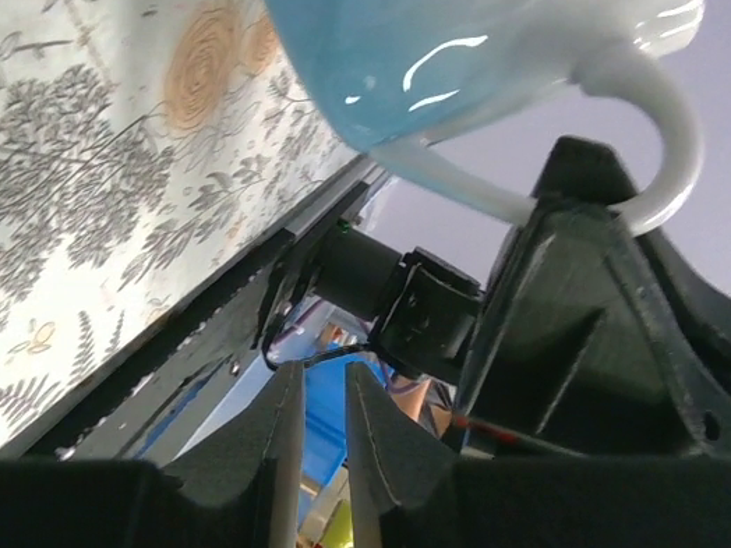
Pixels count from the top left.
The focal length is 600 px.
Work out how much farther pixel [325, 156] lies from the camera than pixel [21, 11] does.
0.280 m
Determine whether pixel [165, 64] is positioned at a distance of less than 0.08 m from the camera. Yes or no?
no
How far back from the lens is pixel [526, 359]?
0.166 m
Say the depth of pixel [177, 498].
0.040 m
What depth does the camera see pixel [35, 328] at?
0.161 m
